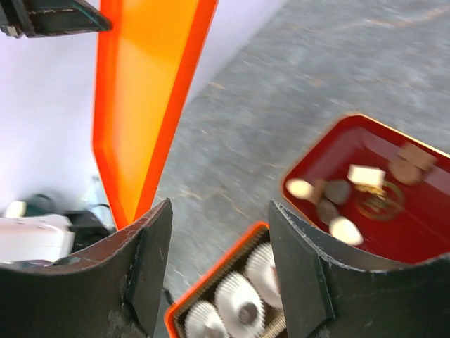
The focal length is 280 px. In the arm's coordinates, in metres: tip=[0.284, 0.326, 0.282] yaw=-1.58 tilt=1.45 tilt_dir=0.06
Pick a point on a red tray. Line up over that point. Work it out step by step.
Red tray: at (410, 232)
Where the gripper would land: (328, 283)
Gap right in the image ≈ 0.104 m
Gap up in the image ≈ 0.045 m
Image right, in the arm's axes = (cos(yaw), sin(yaw)) = (cos(-1.58), sin(-1.58)) = (-0.009, -1.000)
Image up, in the arm's axes = (-sin(yaw), cos(yaw)) = (1.000, -0.009)
Move = gap right · image right + gap up · image up = 0.104 · (-0.009, -1.000) + 0.045 · (1.000, -0.009) = (0.044, -0.104) m
Target = tip + move = (0.284, 0.326) + (0.044, -0.104) = (0.328, 0.222) m
Length of the move = √(0.044² + (-0.104)²) = 0.113 m
Lined up to begin with (within 0.02 m)? 0.113 ≥ 0.02, so no
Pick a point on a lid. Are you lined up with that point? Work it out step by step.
Lid: at (148, 59)
Where the gripper would land: (328, 283)
Gap right in the image ≈ -0.078 m
Gap up in the image ≈ 0.172 m
Image right, in the arm's axes = (cos(yaw), sin(yaw)) = (cos(-1.58), sin(-1.58)) = (-0.009, -1.000)
Image up, in the arm's axes = (-sin(yaw), cos(yaw)) = (1.000, -0.009)
Move = gap right · image right + gap up · image up = -0.078 · (-0.009, -1.000) + 0.172 · (1.000, -0.009) = (0.173, 0.076) m
Target = tip + move = (0.284, 0.326) + (0.173, 0.076) = (0.457, 0.402) m
Length of the move = √(0.173² + 0.076²) = 0.189 m
Lined up (within 0.02 m)? 0.189 ≥ 0.02, so no
